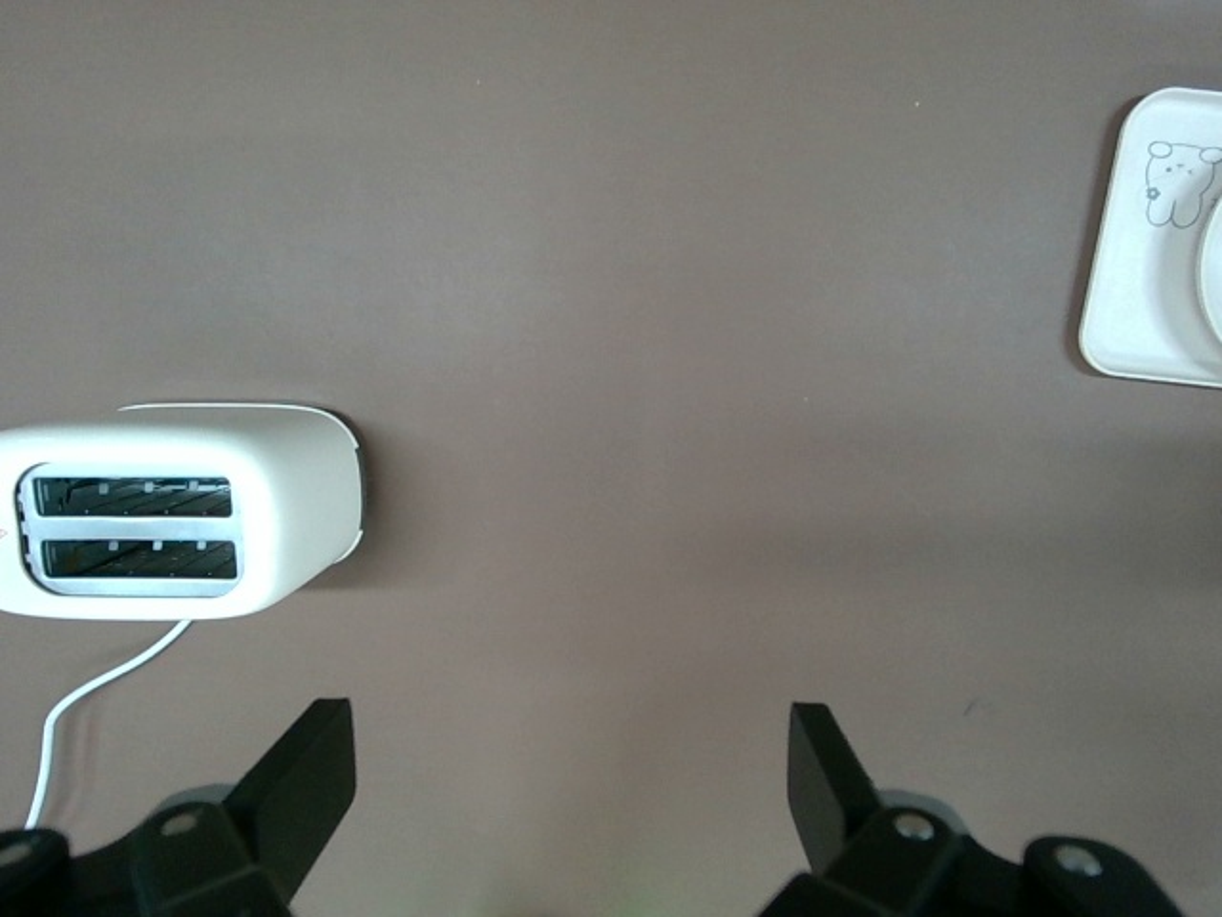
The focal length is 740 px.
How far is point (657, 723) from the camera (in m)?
0.663
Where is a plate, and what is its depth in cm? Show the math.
Pixel: (1148, 325)
Edges: (1150, 96), (1150, 379)
Apparent size = 379 - 96 = 283 px
True size ≈ 22.0 cm
Distance from the camera = focal length · true size / apparent size = 740 · 22.0 / 283 = 57.5 cm
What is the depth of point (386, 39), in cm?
57.2
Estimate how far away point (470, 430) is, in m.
0.621
